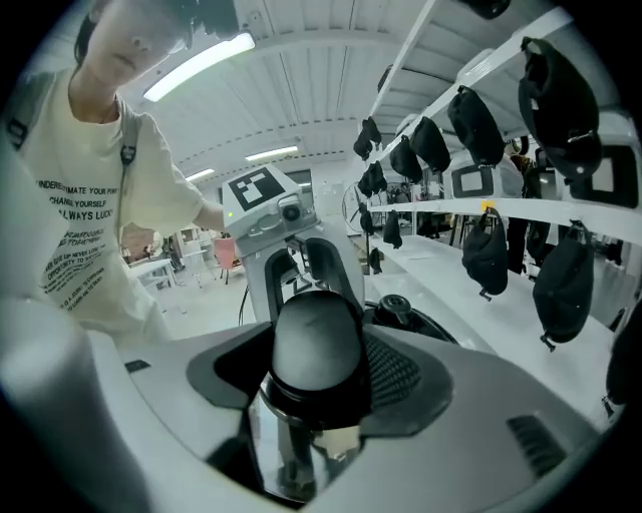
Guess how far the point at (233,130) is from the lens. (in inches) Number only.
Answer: 87.4
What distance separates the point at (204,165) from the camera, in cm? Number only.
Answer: 314.1
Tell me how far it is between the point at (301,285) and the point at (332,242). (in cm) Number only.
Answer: 209.5
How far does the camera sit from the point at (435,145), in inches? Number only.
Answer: 17.1
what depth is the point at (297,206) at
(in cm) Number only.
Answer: 15.3
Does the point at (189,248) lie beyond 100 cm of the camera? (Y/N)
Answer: Y
